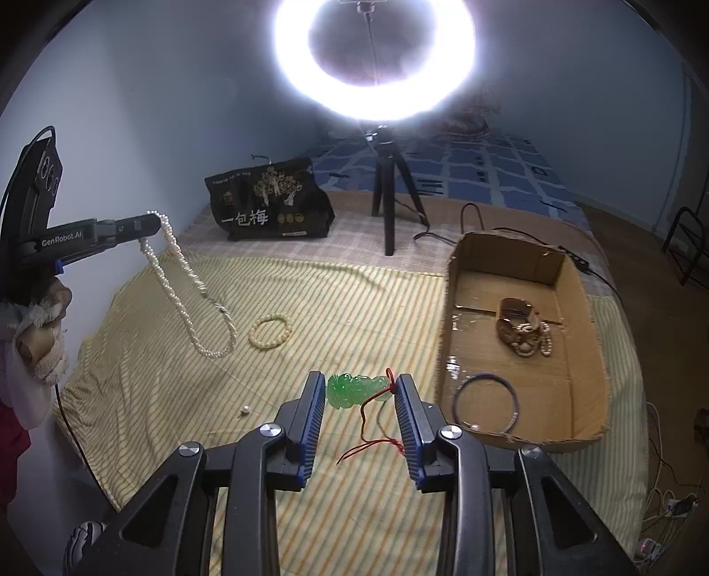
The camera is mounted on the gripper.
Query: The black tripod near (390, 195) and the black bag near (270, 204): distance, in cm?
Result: 21.7 centimetres
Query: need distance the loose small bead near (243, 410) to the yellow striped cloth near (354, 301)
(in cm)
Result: 19.5 centimetres
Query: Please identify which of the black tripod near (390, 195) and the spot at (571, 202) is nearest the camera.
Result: the black tripod near (390, 195)
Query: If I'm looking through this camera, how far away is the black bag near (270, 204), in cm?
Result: 45.3 centimetres
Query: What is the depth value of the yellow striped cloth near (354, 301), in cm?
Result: 35.9 centimetres
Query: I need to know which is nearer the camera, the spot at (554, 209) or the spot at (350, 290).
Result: the spot at (350, 290)
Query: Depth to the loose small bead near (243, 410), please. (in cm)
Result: 26.8 centimetres
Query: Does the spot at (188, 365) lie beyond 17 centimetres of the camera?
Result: yes
